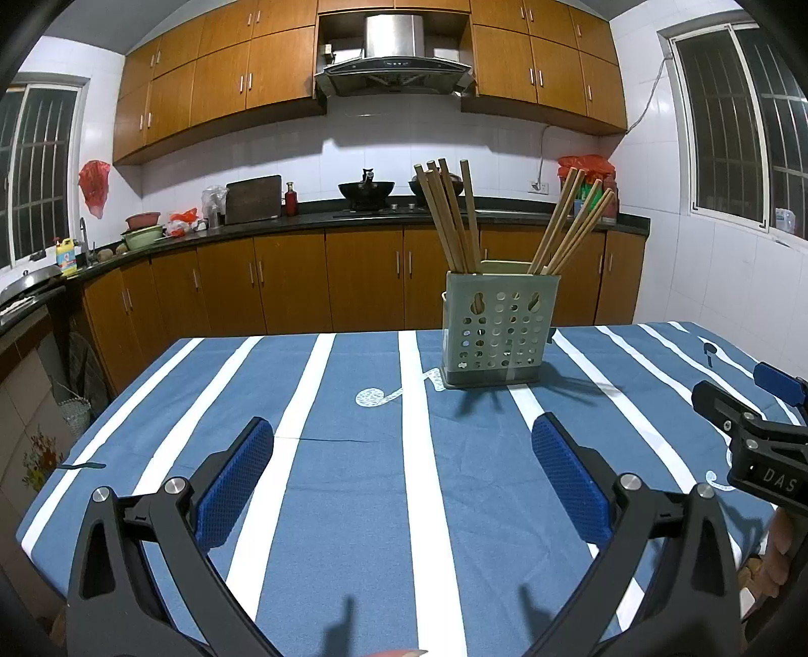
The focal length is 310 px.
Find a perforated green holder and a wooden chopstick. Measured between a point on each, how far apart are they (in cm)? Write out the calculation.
Perforated green holder: at (495, 345), depth ≈ 36.3 cm
Wooden chopstick: at (419, 170), depth ≈ 24.5 cm
Difference in the image plane ≈ 18.4 cm
Depth difference = 36.3 - 24.5 = 11.8 cm
Distance = sqrt(difference in the image plane^2 + depth difference^2) = sqrt(18.4^2 + 11.8^2) = 21.9 cm
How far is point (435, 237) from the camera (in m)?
1.49
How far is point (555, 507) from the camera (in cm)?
20.6
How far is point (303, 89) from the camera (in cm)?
130.1
